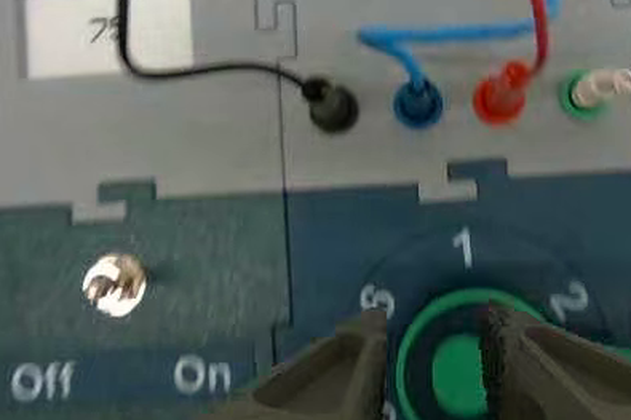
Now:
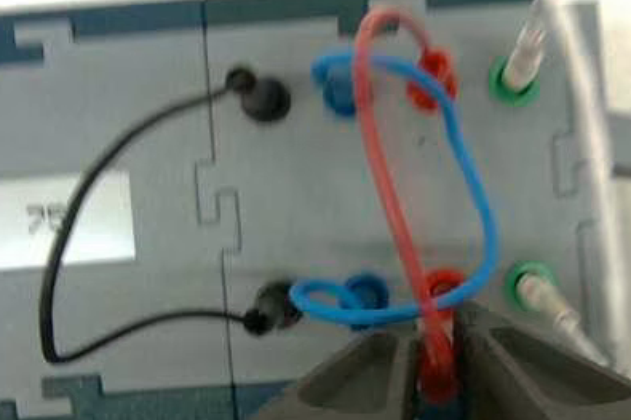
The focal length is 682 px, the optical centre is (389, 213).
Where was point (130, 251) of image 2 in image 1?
[188, 60]
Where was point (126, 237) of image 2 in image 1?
[185, 46]
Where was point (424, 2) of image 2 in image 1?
out of view
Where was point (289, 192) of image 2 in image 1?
[346, 2]
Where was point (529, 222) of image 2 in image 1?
[584, 32]
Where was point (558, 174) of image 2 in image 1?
out of view
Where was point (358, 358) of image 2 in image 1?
on the gripper
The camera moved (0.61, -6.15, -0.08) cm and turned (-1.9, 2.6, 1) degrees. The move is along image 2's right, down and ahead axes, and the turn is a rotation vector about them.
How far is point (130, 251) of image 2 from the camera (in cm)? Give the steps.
Same point in image 1: (188, 60)
Lens distortion: small
Without the rotation = (188, 60) rotated by (1.9, -2.6, -1) degrees = (149, 38)
Disparity in y = 38 - 251 = -213 px
Pixels from centre = 38 - 213 = -175 px
Depth = (focal length * move down - pixels from centre * move ahead) / disparity = (682 * (-6.15) - (-175) * (-0.08)) / (-213) = (-4194.3 - 14) / (-213) = -4208.3 / (-213) = 19.8 cm
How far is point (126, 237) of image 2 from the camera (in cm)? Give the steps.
Same point in image 1: (185, 46)
Lens distortion: small
Without the rotation = (185, 46) rotated by (1.9, -2.6, -1) degrees = (146, 23)
Disparity in y = 23 - 237 = -214 px
Pixels from centre = 23 - 213 = -190 px
Depth = (focal length * move down - pixels from centre * move ahead) / disparity = (682 * (-6.15) - (-190) * (-0.08)) / (-214) = (-4194.3 - 15.2) / (-214) = -4209.5 / (-214) = 19.7 cm
